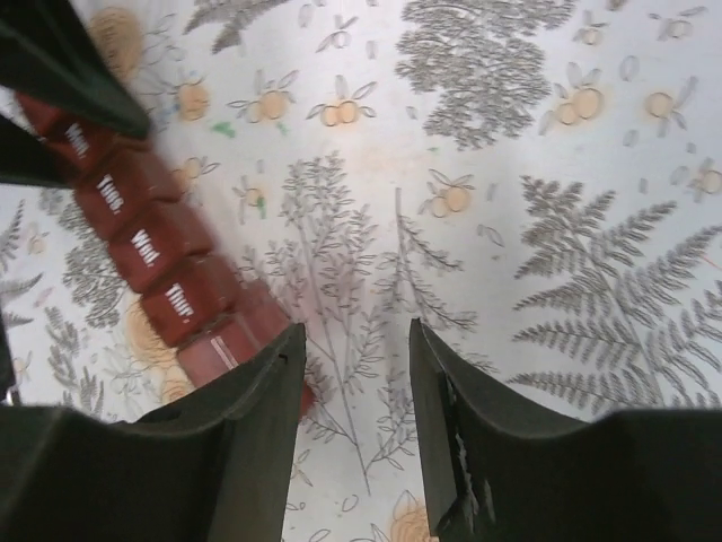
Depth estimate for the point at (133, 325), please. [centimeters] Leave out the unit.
23.3
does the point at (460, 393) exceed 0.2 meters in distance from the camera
No
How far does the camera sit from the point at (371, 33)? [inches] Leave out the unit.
7.4
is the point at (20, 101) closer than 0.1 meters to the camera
No
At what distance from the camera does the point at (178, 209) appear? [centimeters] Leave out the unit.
19.3
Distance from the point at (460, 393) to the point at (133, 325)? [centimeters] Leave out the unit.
20.3
